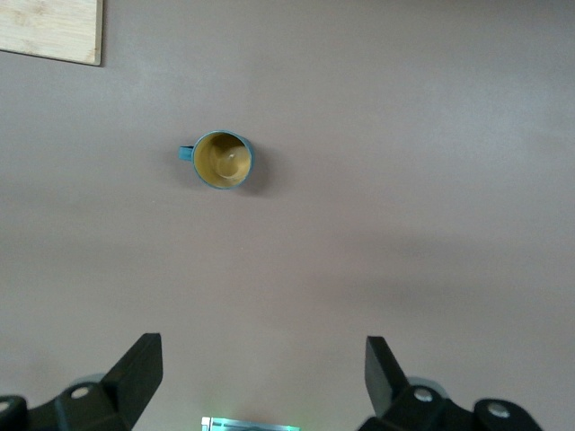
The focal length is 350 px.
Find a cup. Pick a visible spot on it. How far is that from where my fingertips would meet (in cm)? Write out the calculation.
Where the fingertips would meet: pixel (266, 343), depth ≈ 16.4 cm
Cup: pixel (222, 161), depth ≈ 57.3 cm
Forward = object depth - fingertip depth = 57.3 - 16.4 = 40.9 cm
Right of the fingertips ≈ -10.0 cm
Down from the fingertips ≈ -15.2 cm
Distance = sqrt(forward^2 + right^2 + down^2) = sqrt(40.9^2 + (-10.0)^2 + (-15.2)^2) = 44.8 cm
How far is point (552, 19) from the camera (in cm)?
53.5
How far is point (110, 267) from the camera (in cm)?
61.3
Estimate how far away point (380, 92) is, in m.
0.555
